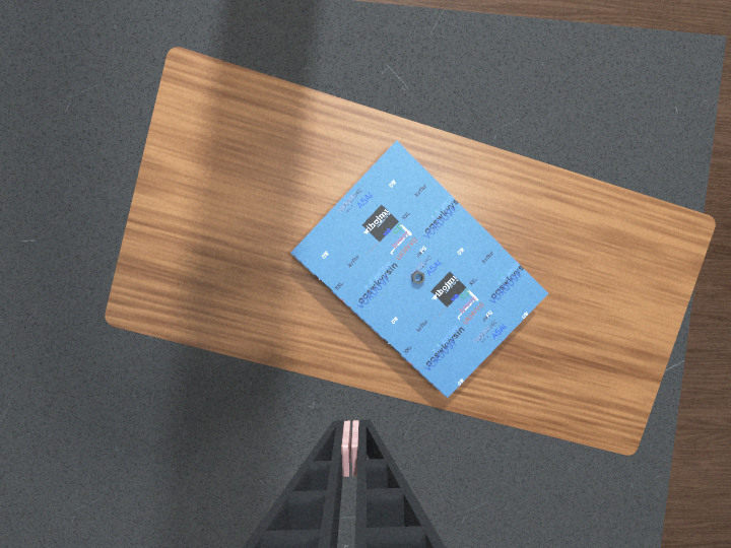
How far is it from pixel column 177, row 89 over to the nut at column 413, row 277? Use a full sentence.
The 3D distance between pixel column 177, row 89 and the nut at column 413, row 277 comes to 24.0 cm.
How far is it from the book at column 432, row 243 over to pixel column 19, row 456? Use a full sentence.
The 3D distance between the book at column 432, row 243 and pixel column 19, row 456 comes to 38.9 cm.
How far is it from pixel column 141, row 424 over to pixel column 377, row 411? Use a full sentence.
The 3D distance between pixel column 141, row 424 and pixel column 377, row 411 comes to 20.3 cm.
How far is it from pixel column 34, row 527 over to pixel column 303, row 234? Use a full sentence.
The 3D distance between pixel column 34, row 527 and pixel column 303, row 234 comes to 34.3 cm.
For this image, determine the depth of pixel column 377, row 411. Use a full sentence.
The distance between the lens and pixel column 377, row 411 is 37.3 cm.
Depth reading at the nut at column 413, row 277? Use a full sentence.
The camera sees the nut at column 413, row 277 at a depth of 33.4 cm.
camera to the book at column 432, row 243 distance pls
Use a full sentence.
The book at column 432, row 243 is at a depth of 33.7 cm.
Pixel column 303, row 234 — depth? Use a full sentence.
From where the picture was taken, pixel column 303, row 234 is about 35.2 cm away.
